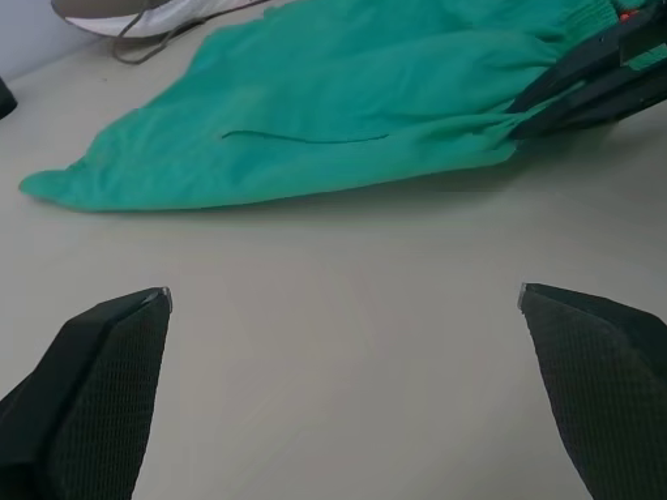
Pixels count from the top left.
**Question:** i need the depth for pixel (x=246, y=73)
In metres, please.
**Answer:** approximately 0.402 m

**Question:** So how far is pixel (x=137, y=11) from pixel (x=665, y=45)? In metres, please.
**Answer:** approximately 0.497 m

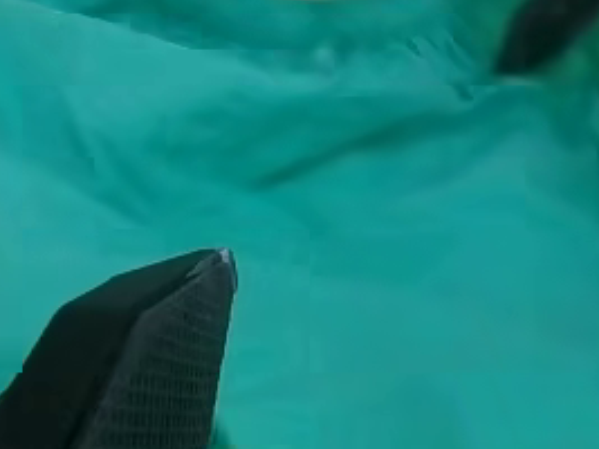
**Question:** i need the depth for pixel (x=440, y=122)
In metres, please.
**Answer:** approximately 0.360 m

**Question:** So how far is pixel (x=171, y=272) from pixel (x=151, y=30)? In metres, please.
**Answer:** approximately 0.336 m

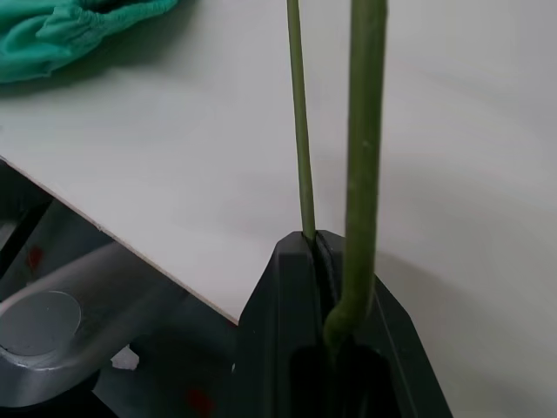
**Question:** i need the depth for pixel (x=435, y=391)
In metres, please.
**Answer:** approximately 0.056 m

**Question:** So how far is pixel (x=105, y=210) from pixel (x=90, y=87)? In metres, please.
**Answer:** approximately 0.056 m

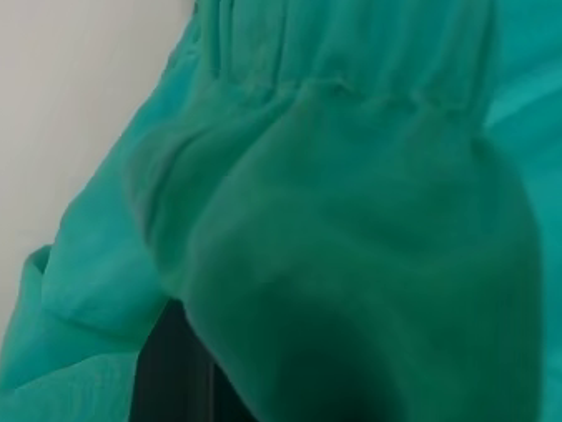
**Question:** i need the depth for pixel (x=2, y=256)
In metres, please.
**Answer:** approximately 0.237 m

**Question:** So how far is pixel (x=211, y=416) from pixel (x=133, y=416)? In metres, please.
**Answer:** approximately 0.009 m

